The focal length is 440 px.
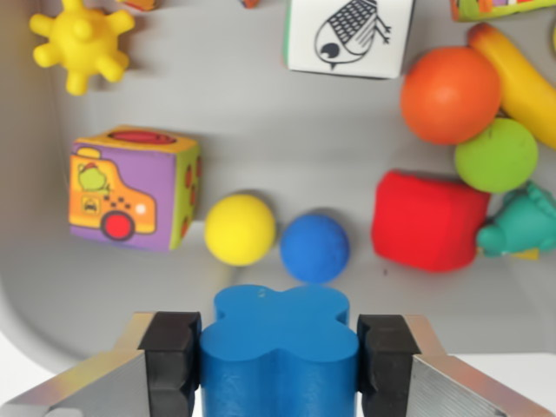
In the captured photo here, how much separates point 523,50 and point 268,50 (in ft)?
0.694

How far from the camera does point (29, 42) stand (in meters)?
0.344

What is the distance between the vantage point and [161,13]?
362mm

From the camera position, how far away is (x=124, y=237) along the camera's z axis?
332mm

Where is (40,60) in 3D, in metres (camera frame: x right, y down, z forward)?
(-0.176, -0.108, 0.319)

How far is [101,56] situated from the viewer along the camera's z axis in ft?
1.081

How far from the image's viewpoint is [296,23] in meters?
0.290

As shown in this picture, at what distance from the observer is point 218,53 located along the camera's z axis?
0.371m

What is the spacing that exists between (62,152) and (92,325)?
6.02 inches

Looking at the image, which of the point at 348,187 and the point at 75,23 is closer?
the point at 75,23

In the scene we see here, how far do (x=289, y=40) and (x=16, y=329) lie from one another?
28.6cm

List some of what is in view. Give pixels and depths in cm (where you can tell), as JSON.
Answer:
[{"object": "blue clover-shaped block", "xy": [280, 352]}, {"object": "green ball", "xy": [496, 155], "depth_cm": 33.7}, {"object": "yellow banana", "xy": [519, 78], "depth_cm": 34.0}, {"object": "bird drawing", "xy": [349, 35], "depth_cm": 29.1}, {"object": "grey bin", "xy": [261, 122], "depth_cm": 38.6}, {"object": "yellow ball", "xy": [240, 228], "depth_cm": 35.5}]

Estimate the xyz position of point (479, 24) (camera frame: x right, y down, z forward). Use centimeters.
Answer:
(15.6, -14.9, 35.6)

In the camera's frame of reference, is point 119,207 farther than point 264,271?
No

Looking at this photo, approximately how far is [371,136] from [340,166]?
37 millimetres

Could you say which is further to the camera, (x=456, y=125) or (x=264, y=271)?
(x=264, y=271)

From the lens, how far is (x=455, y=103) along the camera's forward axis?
315 millimetres

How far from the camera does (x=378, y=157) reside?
394 millimetres
